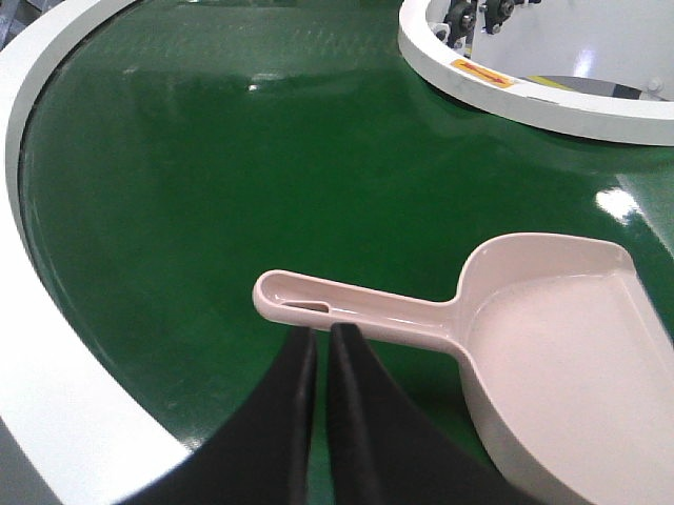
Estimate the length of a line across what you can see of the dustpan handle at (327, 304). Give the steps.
True size ≈ 11.6 cm
Endpoints: (254, 291), (448, 326)
Apparent size = √((448 - 254)² + (326 - 291)²) = 197 px
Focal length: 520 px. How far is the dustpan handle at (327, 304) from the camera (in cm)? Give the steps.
Depth = focal length × true size / apparent size = 520 × 11.6 / 197 = 30.6 cm
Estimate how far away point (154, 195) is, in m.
0.51
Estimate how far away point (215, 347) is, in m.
0.37
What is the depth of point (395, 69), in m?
0.71
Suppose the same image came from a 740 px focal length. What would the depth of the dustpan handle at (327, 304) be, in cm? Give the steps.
Depth = focal length × true size / apparent size = 740 × 11.6 / 197 = 43.6 cm
